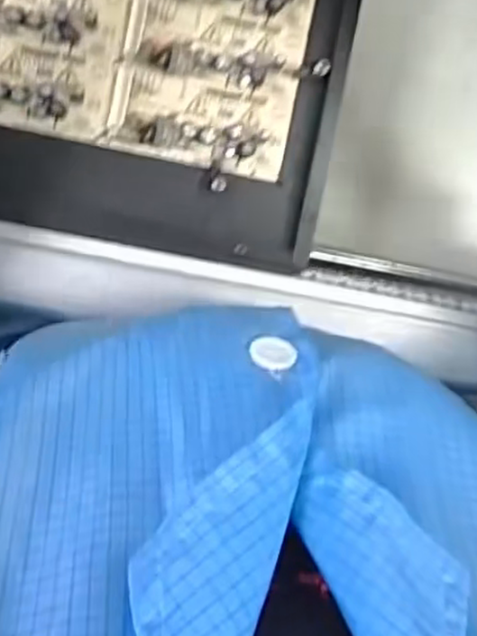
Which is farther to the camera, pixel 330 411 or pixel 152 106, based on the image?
pixel 152 106

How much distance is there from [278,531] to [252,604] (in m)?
0.024

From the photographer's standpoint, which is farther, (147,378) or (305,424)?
(147,378)

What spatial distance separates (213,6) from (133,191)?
11.6 centimetres

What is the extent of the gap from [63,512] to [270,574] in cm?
7.2

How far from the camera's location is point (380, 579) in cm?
22.6

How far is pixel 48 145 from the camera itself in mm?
382

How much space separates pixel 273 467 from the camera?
241 millimetres

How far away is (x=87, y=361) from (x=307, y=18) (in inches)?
9.23

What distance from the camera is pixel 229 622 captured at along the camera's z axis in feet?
0.682

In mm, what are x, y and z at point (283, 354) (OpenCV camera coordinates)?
(19, 13, 300)

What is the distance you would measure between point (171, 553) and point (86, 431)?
0.065m

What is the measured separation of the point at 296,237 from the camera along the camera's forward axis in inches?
15.76

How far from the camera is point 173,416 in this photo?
271mm

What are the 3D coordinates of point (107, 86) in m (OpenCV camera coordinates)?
(-0.074, -0.131, 0.373)

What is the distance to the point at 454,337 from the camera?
41.8 cm

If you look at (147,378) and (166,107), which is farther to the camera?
(166,107)

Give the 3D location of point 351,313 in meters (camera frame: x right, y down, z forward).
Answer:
(0.065, -0.006, 0.405)

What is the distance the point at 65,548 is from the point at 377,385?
0.464 feet

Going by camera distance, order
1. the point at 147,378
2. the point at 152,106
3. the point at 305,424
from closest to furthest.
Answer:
1. the point at 305,424
2. the point at 147,378
3. the point at 152,106

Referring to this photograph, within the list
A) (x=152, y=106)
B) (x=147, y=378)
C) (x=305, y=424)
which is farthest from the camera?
(x=152, y=106)

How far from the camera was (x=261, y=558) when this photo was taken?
0.220 metres

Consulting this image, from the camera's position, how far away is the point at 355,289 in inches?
16.53
